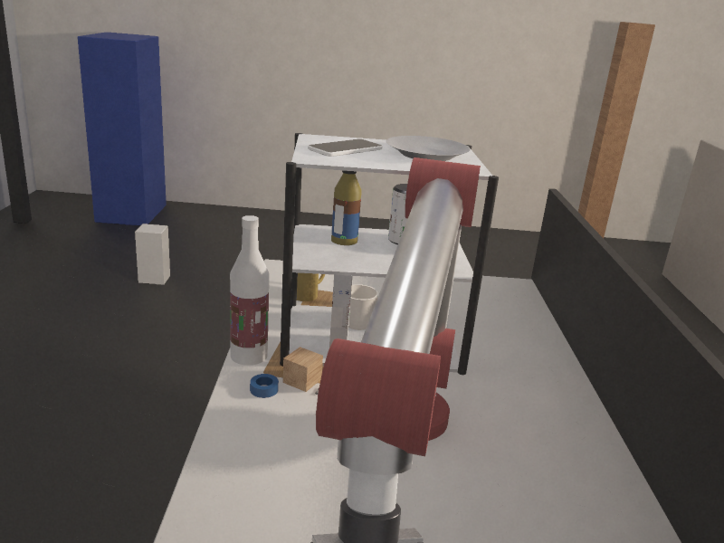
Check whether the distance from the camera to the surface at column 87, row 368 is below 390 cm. Yes
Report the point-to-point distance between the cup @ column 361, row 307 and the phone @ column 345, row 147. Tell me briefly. ~36 cm
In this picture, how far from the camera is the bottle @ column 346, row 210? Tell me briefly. It's roughly 133 cm from the lens.
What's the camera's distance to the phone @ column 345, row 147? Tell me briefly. The phone @ column 345, row 147 sits about 126 cm away.
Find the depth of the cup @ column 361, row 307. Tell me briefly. 142 cm, roughly.
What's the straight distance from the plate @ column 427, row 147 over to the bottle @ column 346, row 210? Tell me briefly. About 21 cm.
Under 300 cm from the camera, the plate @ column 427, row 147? Yes
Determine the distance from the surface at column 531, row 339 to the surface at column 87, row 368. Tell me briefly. Around 192 cm.
